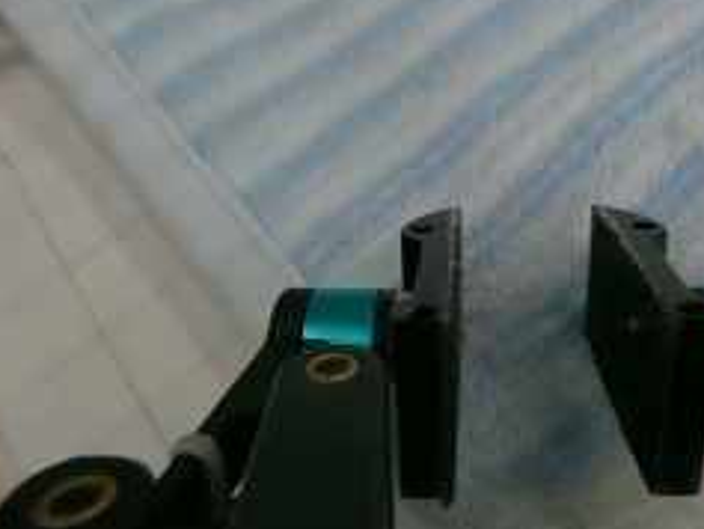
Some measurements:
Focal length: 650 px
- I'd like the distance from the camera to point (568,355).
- From the lens, point (568,355) is about 10.7 centimeters away.
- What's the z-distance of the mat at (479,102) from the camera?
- The distance from the camera to the mat at (479,102) is 13.6 centimeters.
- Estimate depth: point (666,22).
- The z-distance from the camera to point (666,22) is 13.4 centimeters.
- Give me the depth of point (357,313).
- The camera sees point (357,313) at a depth of 8.1 centimeters.
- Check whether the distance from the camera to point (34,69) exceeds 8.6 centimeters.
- Yep.
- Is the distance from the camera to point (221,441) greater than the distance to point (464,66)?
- Nope.
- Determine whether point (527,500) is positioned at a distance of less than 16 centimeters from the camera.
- Yep.
